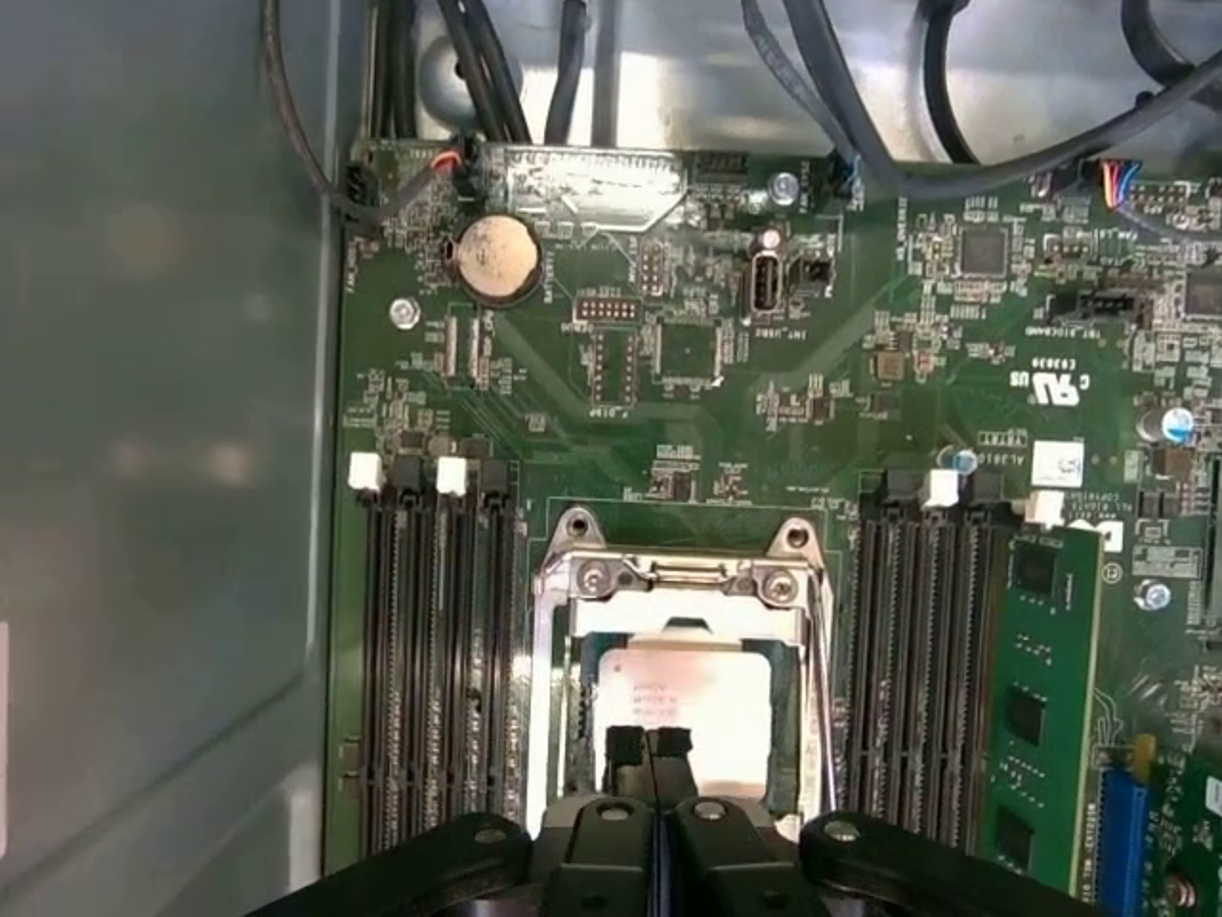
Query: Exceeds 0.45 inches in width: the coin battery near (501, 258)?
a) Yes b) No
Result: a
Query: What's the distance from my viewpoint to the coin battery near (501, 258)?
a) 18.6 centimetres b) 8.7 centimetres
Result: a
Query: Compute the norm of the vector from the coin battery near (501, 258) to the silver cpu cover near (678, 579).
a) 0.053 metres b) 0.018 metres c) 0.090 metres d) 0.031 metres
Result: c
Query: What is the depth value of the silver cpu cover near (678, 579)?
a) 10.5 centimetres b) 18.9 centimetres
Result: b
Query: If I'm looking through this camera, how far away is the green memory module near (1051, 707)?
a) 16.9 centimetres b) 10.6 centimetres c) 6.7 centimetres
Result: a
